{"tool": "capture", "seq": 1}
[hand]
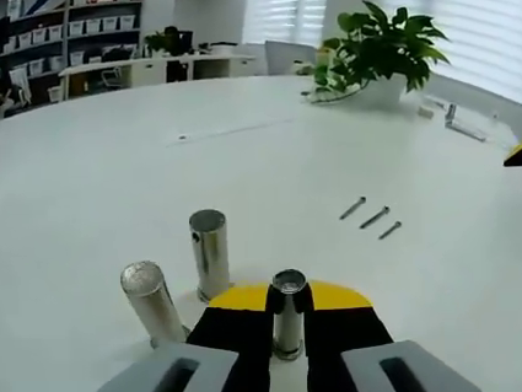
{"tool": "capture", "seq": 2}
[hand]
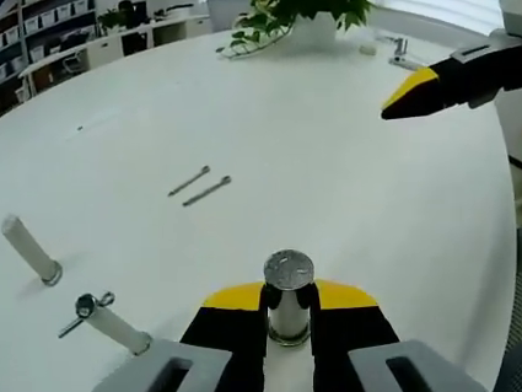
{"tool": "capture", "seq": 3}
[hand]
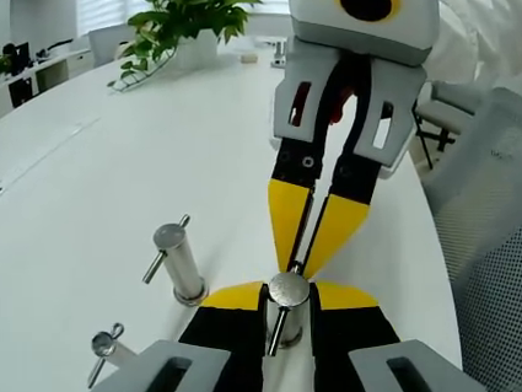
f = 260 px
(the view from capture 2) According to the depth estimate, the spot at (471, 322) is 4.8in from the camera.
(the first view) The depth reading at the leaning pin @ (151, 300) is 3.8in.
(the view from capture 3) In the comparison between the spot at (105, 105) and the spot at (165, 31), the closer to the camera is the spot at (105, 105).
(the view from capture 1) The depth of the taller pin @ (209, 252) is 5.3in.
